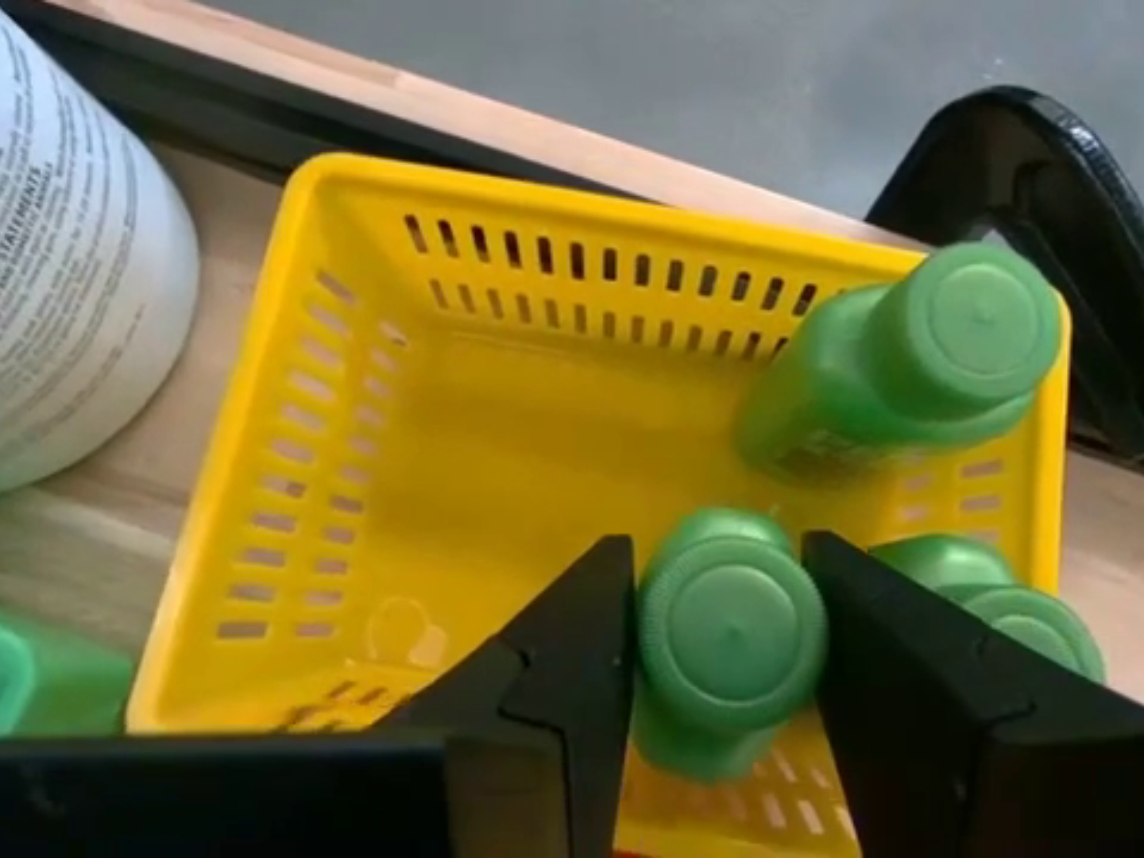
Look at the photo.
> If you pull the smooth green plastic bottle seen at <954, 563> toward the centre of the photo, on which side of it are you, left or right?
left
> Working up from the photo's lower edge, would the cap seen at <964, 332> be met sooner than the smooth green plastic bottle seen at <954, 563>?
no
